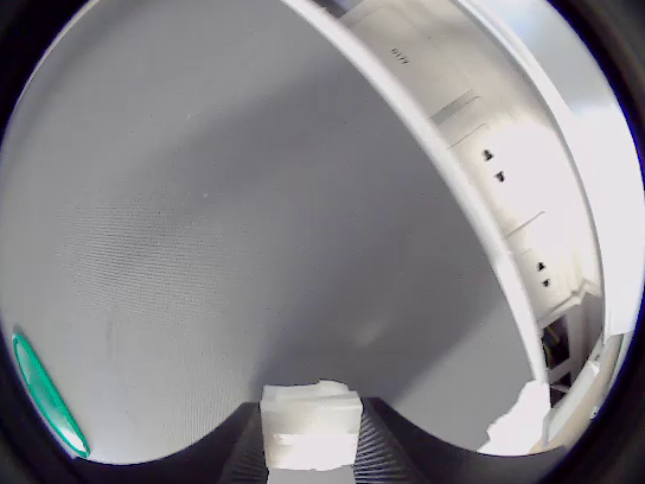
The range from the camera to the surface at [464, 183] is 82 mm.
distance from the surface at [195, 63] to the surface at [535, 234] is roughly 217 mm
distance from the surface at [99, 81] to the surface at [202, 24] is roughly 44 mm
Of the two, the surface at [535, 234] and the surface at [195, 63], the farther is the surface at [535, 234].
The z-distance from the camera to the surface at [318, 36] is 79 mm.
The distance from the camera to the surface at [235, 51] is 76 mm.
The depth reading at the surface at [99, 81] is 72 mm.
